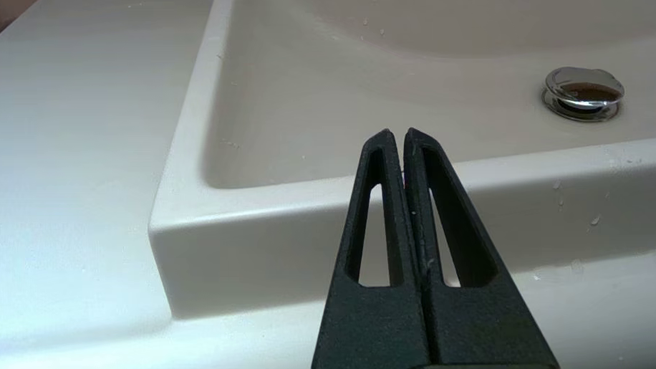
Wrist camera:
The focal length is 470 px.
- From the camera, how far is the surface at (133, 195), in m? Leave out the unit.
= 0.272
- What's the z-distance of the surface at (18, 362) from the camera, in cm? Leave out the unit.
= 20.3
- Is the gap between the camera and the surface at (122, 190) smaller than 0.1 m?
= No.
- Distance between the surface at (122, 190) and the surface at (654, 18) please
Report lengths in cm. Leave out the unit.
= 52.6
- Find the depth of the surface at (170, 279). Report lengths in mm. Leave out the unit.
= 188
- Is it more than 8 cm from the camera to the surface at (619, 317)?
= Yes.
